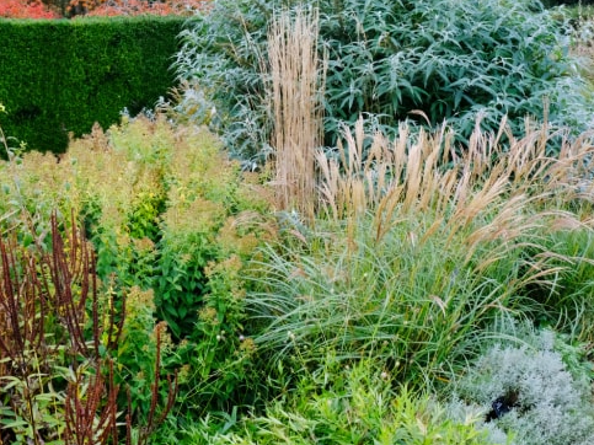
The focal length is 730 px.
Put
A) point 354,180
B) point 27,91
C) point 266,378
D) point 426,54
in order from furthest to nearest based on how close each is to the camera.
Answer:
point 27,91, point 426,54, point 354,180, point 266,378

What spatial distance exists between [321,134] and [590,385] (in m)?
1.97

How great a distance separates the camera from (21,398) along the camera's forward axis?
2144mm

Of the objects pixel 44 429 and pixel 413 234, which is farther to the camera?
pixel 413 234

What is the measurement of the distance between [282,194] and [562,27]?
2757mm

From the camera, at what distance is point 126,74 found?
352 inches

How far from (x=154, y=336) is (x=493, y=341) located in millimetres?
1523

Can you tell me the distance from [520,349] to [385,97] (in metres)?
2.28

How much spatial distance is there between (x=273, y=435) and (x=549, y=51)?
3.72 m

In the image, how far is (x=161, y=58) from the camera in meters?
9.18

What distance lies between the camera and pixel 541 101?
472 cm

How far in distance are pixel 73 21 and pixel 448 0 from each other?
5407mm

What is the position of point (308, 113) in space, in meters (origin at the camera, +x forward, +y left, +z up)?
(3.88, -0.06, 0.57)

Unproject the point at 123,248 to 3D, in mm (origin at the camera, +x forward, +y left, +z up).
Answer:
(2658, 635, -97)

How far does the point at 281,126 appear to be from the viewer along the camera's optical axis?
4048mm

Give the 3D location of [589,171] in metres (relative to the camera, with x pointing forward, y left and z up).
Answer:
(4.46, -1.74, 0.30)

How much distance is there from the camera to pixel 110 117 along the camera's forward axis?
8.88 meters

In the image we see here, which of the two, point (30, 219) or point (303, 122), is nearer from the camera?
point (30, 219)

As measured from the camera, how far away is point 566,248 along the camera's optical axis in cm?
373

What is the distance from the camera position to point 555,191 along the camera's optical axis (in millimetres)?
3948

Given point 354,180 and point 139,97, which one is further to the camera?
point 139,97

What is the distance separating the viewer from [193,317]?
2.95m

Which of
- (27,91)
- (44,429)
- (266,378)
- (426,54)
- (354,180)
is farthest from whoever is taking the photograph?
(27,91)
